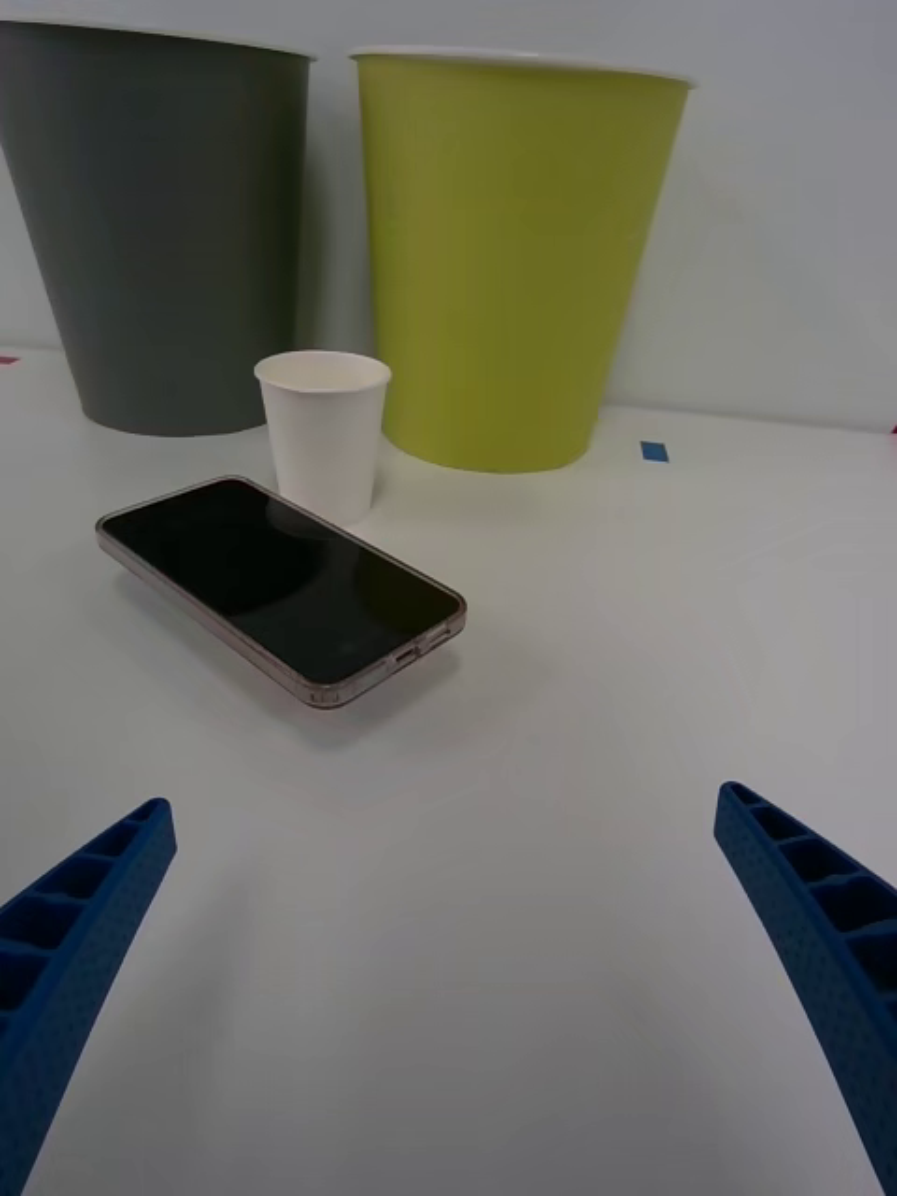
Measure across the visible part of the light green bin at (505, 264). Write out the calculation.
Real span ≈ 22.7 cm
Opposite edges: (482, 471), (523, 61)
Span in the image = √((523 - 482)² + (471 - 61)²) = 412 px
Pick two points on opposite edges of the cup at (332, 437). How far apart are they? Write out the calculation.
Real span ≈ 6.1 cm
Opposite edges: (267, 429), (380, 444)
Span in the image = √((380 - 267)² + (444 - 429)²) = 114 px
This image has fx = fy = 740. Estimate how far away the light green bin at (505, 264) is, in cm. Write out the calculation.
Distance = focal length × real span / span in the image = 740 × 22.7 / 412 = 40.8 cm
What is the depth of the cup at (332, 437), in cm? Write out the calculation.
Distance = focal length × real span / span in the image = 740 × 6.1 / 114 = 39.6 cm
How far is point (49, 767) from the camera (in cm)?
25.5
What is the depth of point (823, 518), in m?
0.474
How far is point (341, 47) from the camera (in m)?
0.512
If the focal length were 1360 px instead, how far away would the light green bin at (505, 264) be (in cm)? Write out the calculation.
Distance = focal length × real span / span in the image = 1360 × 22.7 / 412 = 74.9 cm
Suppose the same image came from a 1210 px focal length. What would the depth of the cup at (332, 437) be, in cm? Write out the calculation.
Distance = focal length × real span / span in the image = 1210 × 6.1 / 114 = 64.7 cm
